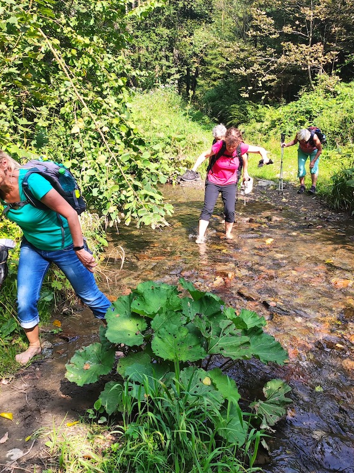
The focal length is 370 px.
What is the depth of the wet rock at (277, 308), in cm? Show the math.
Endpoints: (261, 304), (289, 311)
Real size ~ 35.7 cm
Apparent size = sqrt((289 - 261)**2 + (311 - 304)**2) = 29 px
Distance from the camera = focal length * real size / apparent size = 370 * 35.7 / 29 = 455.5 cm
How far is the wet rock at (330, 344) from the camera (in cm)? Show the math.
Endpoints: (315, 345), (344, 345)
Real size ~ 30.1 cm
Apparent size = 344 - 315 = 29 px
Distance from the camera = focal length * real size / apparent size = 370 * 30.1 / 29 = 384.0 cm
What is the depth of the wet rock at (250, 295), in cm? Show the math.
Endpoints: (238, 289), (259, 299)
Real size ~ 31.8 cm
Apparent size = sqrt((259 - 238)**2 + (299 - 289)**2) = 23 px
Distance from the camera = focal length * real size / apparent size = 370 * 31.8 / 23 = 511.6 cm
